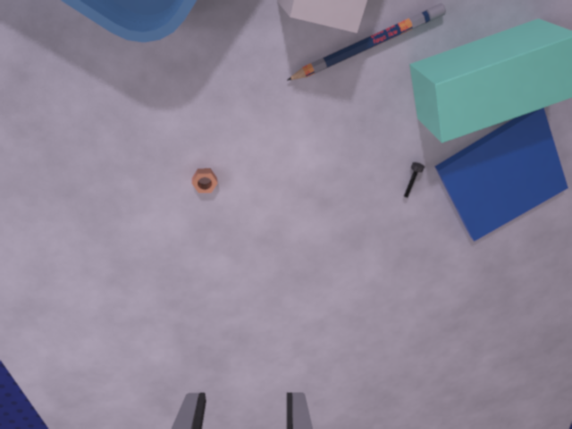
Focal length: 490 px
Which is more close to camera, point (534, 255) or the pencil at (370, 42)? pencil at (370, 42)
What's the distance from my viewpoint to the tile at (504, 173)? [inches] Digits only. 18.5
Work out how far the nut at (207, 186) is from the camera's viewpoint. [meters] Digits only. 0.427
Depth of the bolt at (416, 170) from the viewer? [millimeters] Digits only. 449
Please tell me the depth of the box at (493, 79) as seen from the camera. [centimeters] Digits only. 36.5
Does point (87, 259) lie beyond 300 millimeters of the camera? yes
